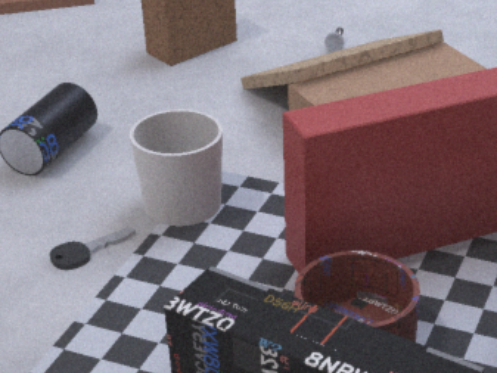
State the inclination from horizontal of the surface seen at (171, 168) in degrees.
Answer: 86
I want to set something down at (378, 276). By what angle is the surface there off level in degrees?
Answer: 90
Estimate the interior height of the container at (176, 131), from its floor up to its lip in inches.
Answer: 1.8
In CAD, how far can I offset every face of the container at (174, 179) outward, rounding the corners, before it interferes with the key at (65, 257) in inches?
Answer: 0.6
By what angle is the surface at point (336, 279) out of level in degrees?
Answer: 90
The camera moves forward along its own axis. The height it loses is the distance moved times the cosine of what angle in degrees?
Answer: 57
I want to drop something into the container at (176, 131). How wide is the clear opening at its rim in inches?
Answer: 1.9
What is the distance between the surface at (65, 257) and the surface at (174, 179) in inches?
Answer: 2.8
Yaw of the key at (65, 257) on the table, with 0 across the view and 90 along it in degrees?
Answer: 33
